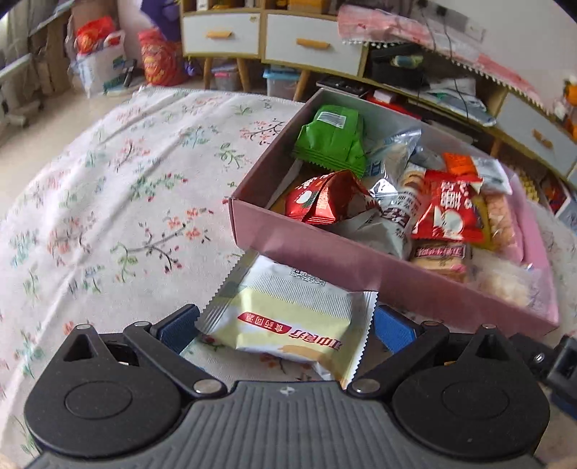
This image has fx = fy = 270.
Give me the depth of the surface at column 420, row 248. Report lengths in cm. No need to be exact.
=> 16
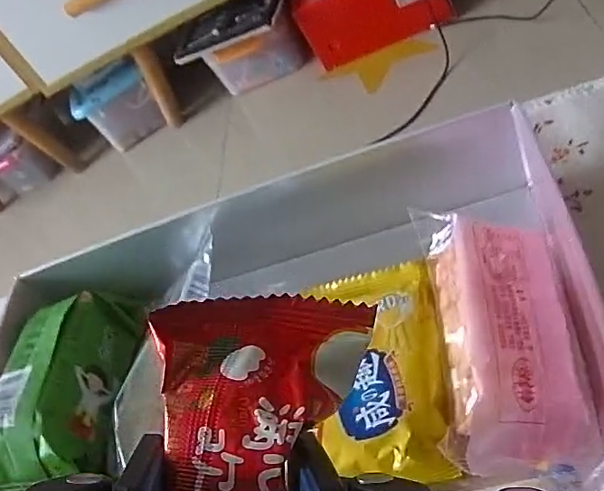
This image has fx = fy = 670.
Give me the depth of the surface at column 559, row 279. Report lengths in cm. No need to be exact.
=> 23
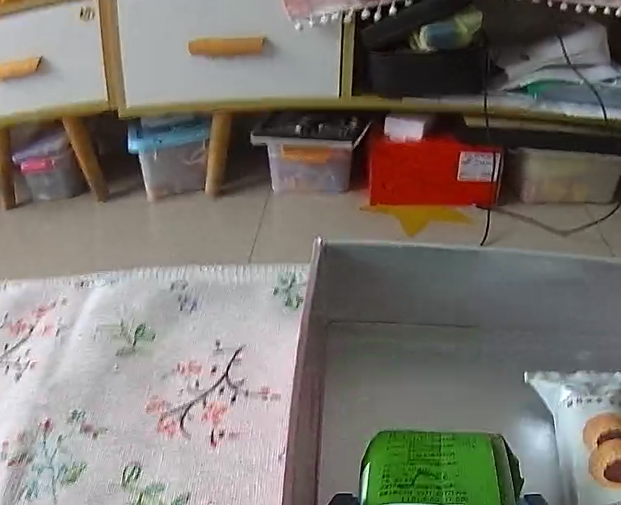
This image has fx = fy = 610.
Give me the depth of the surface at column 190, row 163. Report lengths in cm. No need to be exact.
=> 108
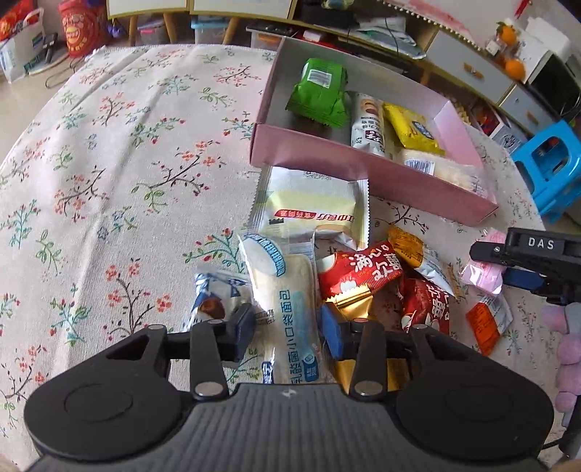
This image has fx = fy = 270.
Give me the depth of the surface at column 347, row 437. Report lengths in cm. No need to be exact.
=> 4
